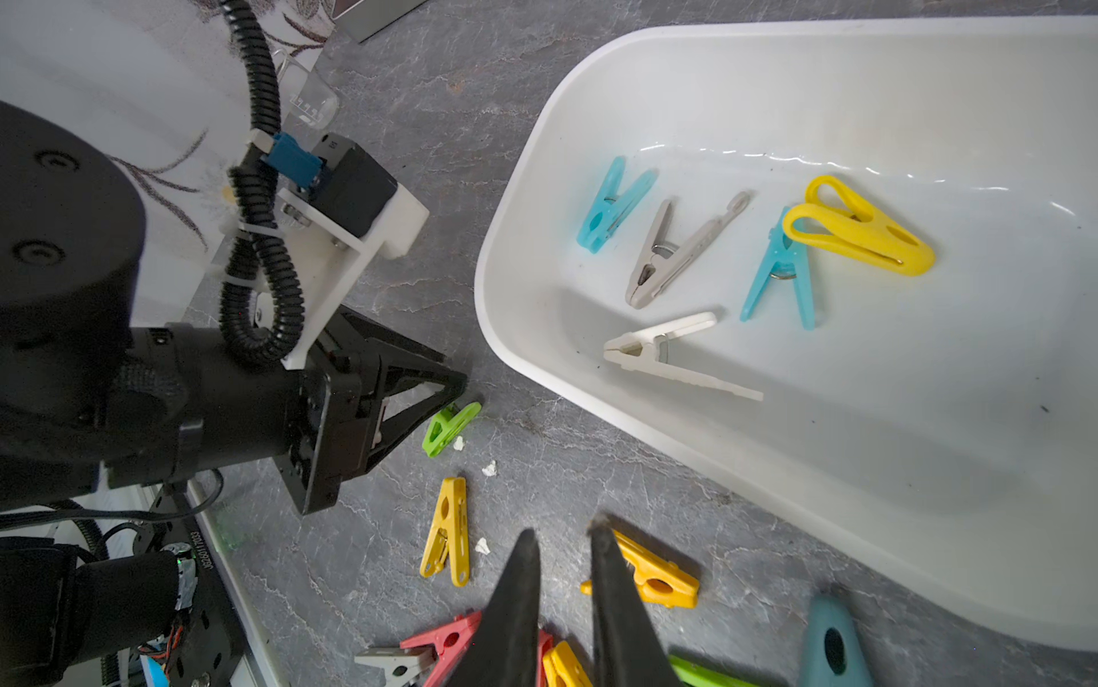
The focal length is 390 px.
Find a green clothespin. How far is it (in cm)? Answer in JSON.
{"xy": [450, 427], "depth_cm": 24.9}
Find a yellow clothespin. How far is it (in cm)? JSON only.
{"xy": [653, 580], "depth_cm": 17.8}
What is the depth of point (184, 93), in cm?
44.1
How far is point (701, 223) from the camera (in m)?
0.21
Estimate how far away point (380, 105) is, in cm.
39.7
